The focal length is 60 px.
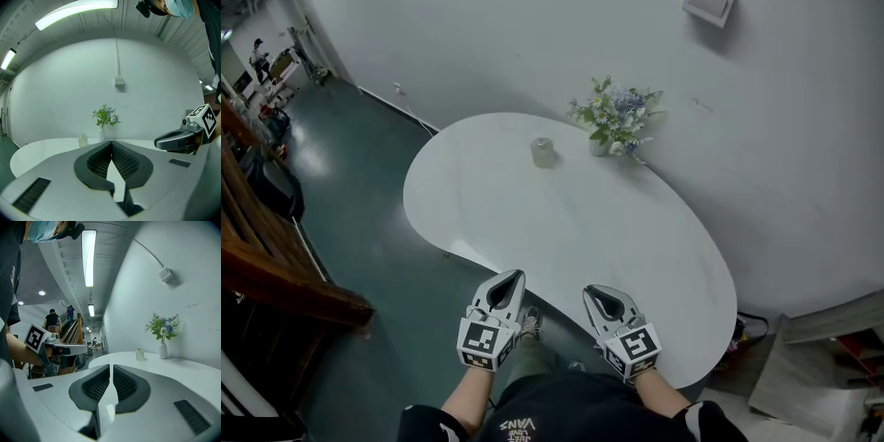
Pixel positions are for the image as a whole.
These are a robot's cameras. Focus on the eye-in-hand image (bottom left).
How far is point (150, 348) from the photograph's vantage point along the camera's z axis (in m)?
0.609

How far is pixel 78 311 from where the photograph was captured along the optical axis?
3375 mm

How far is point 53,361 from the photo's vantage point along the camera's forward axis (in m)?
0.151

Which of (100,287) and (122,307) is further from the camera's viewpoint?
(100,287)

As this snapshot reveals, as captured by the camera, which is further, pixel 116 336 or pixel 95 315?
pixel 95 315

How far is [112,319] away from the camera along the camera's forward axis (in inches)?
80.25

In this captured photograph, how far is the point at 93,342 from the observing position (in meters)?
3.971

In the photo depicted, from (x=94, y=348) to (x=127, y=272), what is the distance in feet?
13.116

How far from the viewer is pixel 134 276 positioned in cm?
66.4

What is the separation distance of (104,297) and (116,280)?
1614 millimetres

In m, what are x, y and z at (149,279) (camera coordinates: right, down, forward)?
(0.372, -0.502, 0.474)

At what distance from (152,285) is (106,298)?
7.969 ft

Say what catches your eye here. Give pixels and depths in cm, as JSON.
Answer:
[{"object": "stairs", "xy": [71, 334], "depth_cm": 206.7}]

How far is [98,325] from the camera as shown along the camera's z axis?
4.417 meters

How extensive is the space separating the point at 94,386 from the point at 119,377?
0.036 m

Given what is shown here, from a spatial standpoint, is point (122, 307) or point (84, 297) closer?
point (122, 307)

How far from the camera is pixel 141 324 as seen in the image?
72.4 cm

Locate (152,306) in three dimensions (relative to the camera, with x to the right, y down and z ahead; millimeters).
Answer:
(392, -238, 531)
